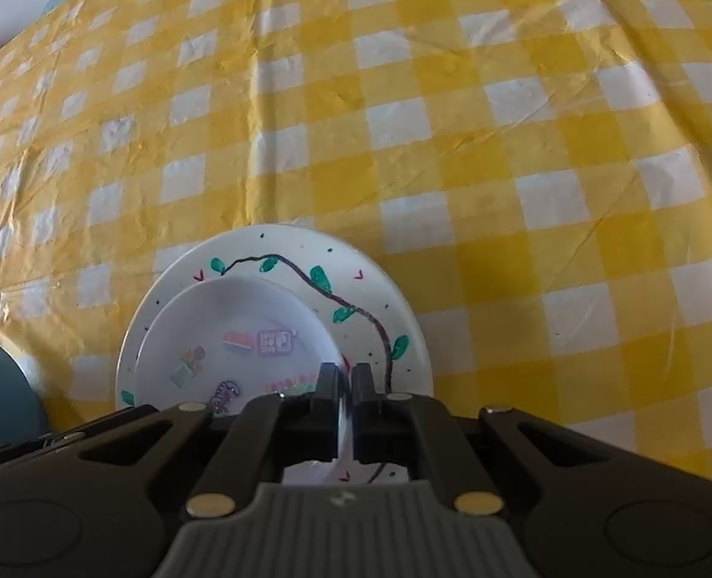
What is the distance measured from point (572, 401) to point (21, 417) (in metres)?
0.267

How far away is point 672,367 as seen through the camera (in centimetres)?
15.7

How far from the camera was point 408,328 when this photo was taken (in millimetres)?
167

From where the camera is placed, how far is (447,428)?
0.082 m

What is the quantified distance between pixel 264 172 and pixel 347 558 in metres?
0.208

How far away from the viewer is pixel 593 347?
16.9 cm

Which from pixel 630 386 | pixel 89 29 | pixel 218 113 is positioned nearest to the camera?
pixel 630 386

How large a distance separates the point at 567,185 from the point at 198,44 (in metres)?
0.258

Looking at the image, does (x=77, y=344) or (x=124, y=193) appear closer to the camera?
(x=77, y=344)

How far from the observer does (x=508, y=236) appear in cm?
19.0

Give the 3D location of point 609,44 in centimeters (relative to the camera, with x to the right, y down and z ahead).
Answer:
(14.4, -13.5, 20.0)

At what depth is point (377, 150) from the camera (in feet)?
0.711

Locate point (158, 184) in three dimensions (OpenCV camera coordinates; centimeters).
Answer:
(-11.7, -6.1, 24.8)

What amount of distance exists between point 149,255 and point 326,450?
0.185 meters

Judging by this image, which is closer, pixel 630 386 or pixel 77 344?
pixel 630 386

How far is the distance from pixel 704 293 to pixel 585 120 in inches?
3.99

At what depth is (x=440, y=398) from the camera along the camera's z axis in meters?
0.180

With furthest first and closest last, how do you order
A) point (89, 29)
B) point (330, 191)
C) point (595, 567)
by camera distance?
1. point (89, 29)
2. point (330, 191)
3. point (595, 567)

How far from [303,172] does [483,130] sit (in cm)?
9.2

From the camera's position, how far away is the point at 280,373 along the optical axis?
0.164 meters

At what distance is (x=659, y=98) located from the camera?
0.597 ft

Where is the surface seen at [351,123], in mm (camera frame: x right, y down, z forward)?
(-2, -85, 225)

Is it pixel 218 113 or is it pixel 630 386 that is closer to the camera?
pixel 630 386
